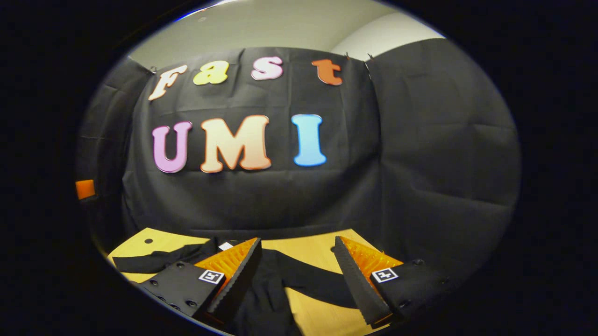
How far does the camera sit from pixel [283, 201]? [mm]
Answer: Relative to the camera, pixel [283, 201] sits at a depth of 824mm.
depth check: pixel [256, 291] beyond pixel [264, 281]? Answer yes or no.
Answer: No
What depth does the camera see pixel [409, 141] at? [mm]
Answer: Judging by eye, pixel [409, 141] is 623mm from the camera.
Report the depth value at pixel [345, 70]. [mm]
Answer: Pixel [345, 70] sits 808mm from the camera.
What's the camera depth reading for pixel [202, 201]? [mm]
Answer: Along the camera's viewing axis, pixel [202, 201] is 741mm out.
